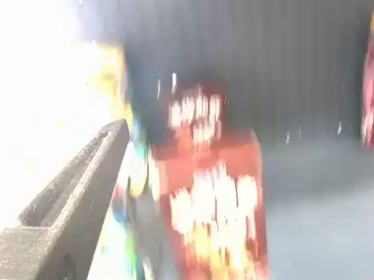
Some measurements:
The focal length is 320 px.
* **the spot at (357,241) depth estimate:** 331 millimeters
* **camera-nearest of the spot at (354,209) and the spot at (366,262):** The spot at (366,262)
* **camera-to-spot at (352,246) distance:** 326 millimeters
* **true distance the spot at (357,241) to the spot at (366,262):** 30 millimeters
